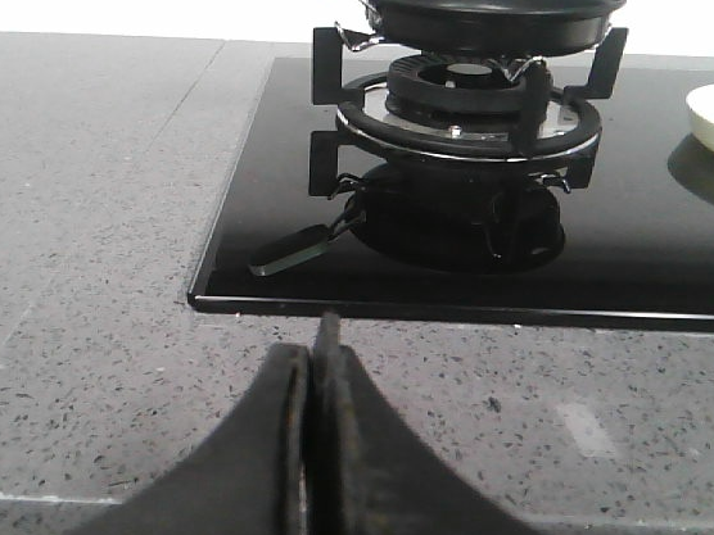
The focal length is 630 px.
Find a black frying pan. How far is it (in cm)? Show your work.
Location: (487, 17)
Endpoints: (370, 16), (609, 16)
Size in the image = 609 − 370 = 239 px
Actual size ≈ 13.5 cm
Distance = focal length × actual size ÷ size in the image = 630 × 13.5 ÷ 239 = 35.6 cm
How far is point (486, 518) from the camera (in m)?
0.064
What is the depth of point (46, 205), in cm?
32.2
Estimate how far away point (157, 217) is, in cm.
31.4
